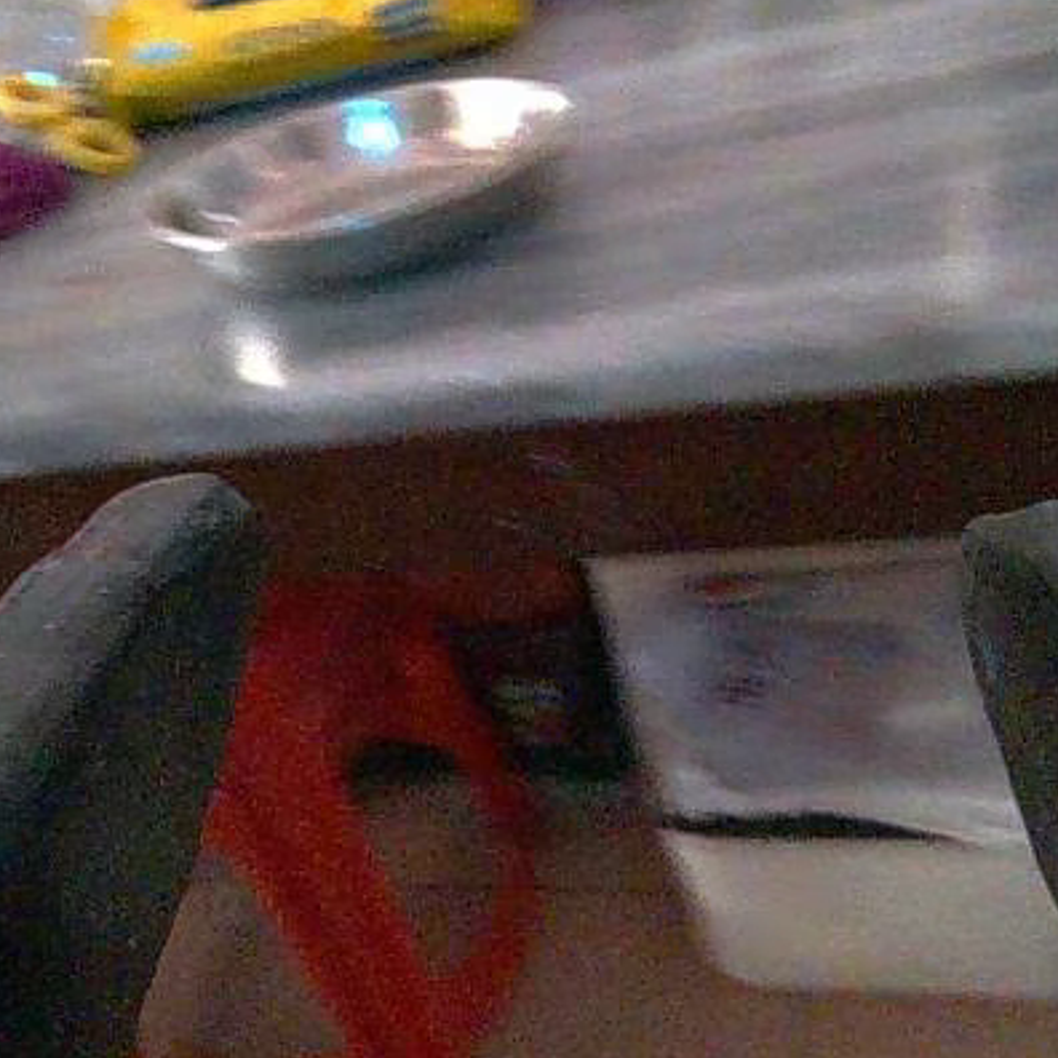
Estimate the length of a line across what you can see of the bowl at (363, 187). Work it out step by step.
True size ≈ 13.3 cm
Endpoints: (161, 238), (565, 137)
Apparent size = √((565 - 161)² + (238 - 137)²) = 416 px
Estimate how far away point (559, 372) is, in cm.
27.3
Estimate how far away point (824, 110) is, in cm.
39.2
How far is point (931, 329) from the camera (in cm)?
24.9
